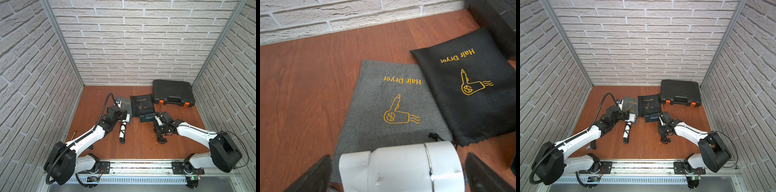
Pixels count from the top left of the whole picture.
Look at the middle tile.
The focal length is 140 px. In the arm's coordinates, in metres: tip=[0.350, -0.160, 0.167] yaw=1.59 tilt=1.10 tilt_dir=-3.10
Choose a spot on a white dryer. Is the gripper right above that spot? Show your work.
White dryer: pixel (408, 170)
Where the gripper would land: (403, 170)
Gap right in the picture ≈ 0.006 m
Gap up in the picture ≈ 0.000 m
Picture right, in the arm's axes = (cos(yaw), sin(yaw)) = (cos(1.59), sin(1.59)) = (-0.019, 1.000)
Picture up, in the arm's axes = (-sin(yaw), cos(yaw)) = (-1.000, -0.019)
Move = gap right × picture right + gap up × picture up = 0.006 × (-0.019, 1.000) + 0.000 × (-1.000, -0.019) = (0.000, 0.006) m
Target = tip + move = (0.350, -0.160) + (0.000, 0.006) = (0.350, -0.154) m
Length of the move = √(0.000² + 0.006²) = 0.006 m
Lined up (within 0.02 m)? 0.006 < 0.02, so yes
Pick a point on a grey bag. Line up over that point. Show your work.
Grey bag: pixel (387, 103)
Where the gripper would land: (403, 170)
Gap right in the picture ≈ -0.034 m
Gap up in the picture ≈ 0.120 m
Picture right, in the arm's axes = (cos(yaw), sin(yaw)) = (cos(1.59), sin(1.59)) = (-0.019, 1.000)
Picture up, in the arm's axes = (-sin(yaw), cos(yaw)) = (-1.000, -0.019)
Move = gap right × picture right + gap up × picture up = -0.034 × (-0.019, 1.000) + 0.120 × (-1.000, -0.019) = (-0.119, -0.036) m
Target = tip + move = (0.350, -0.160) + (-0.119, -0.036) = (0.231, -0.196) m
Length of the move = √((-0.119)² + (-0.036)²) = 0.124 m
Lined up before moving (within 0.02 m)? 0.124 ≥ 0.02, so no
